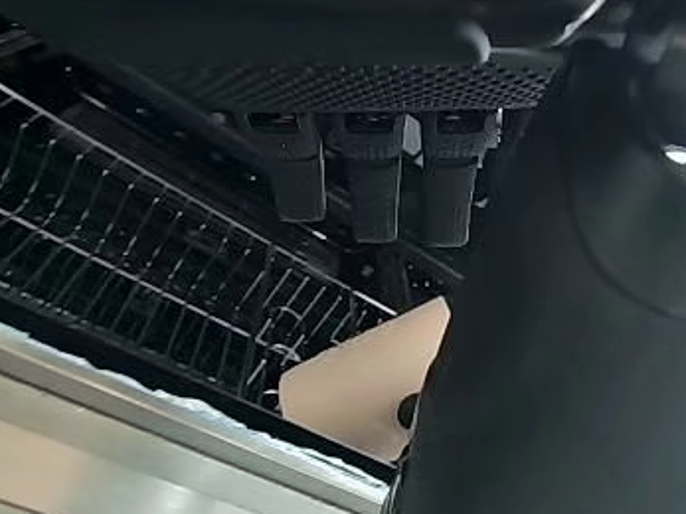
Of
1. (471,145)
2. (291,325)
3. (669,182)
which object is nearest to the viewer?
(669,182)

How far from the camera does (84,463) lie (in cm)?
23.6

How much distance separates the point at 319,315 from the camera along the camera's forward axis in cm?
58.3

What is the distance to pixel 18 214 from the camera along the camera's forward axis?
0.50 metres

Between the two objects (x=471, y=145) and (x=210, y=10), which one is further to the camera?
(x=471, y=145)

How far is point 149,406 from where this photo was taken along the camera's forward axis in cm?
22.6

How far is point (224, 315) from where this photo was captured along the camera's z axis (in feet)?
1.81

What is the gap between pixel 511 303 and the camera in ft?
0.23

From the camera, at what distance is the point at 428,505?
0.09 m

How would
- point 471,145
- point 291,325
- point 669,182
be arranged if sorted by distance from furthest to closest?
point 291,325 > point 471,145 > point 669,182

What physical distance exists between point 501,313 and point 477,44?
3.2cm

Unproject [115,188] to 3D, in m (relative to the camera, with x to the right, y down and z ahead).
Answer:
(-0.190, -0.059, 0.529)

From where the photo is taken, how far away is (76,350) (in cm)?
21.5

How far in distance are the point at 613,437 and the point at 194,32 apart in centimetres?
6.3

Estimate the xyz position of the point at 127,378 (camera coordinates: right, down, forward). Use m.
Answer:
(-0.073, 0.041, 0.220)

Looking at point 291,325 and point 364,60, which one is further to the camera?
point 291,325

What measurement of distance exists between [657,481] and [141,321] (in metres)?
0.51

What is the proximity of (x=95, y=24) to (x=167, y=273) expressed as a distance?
496 mm

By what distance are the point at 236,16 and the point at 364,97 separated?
3.9 centimetres

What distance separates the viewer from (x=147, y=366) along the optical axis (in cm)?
22.5

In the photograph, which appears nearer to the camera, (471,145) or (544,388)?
(544,388)

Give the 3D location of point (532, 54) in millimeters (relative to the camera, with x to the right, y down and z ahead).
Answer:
(25, -27, 75)

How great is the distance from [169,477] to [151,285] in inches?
12.27
